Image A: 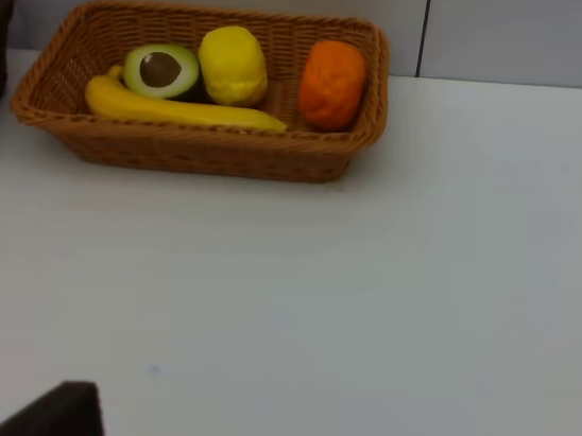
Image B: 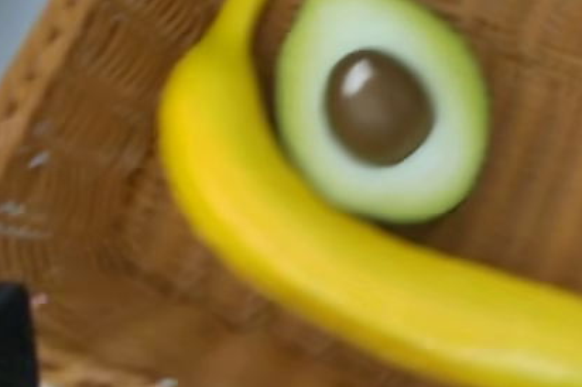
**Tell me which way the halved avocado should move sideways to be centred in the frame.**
Left.

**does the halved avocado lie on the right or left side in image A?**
Left.

